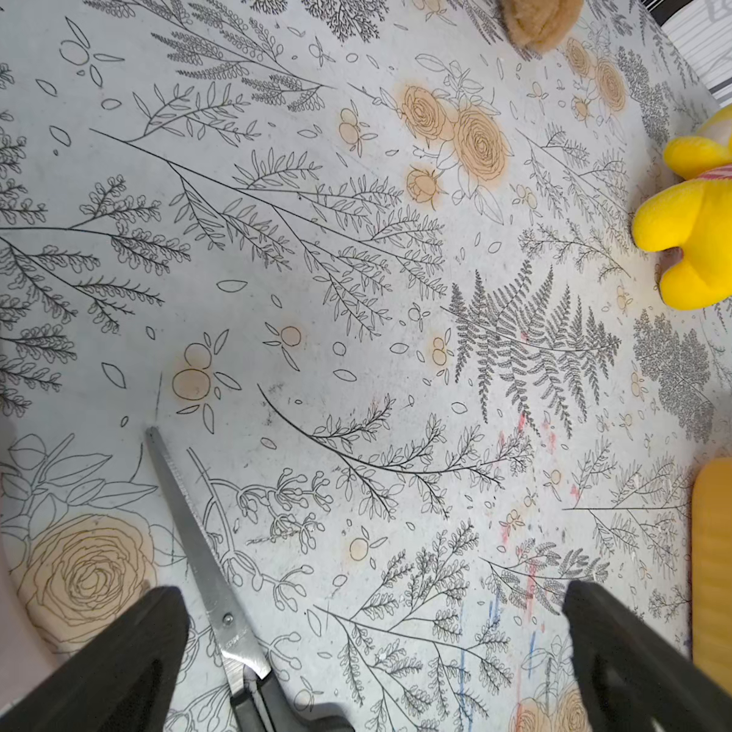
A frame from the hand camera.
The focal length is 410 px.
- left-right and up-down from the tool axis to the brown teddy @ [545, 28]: Right by 10.6cm / up by 14.6cm.
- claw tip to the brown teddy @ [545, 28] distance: 30.1cm.
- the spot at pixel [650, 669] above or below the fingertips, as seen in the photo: Below.
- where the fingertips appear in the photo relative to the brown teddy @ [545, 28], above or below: Below.
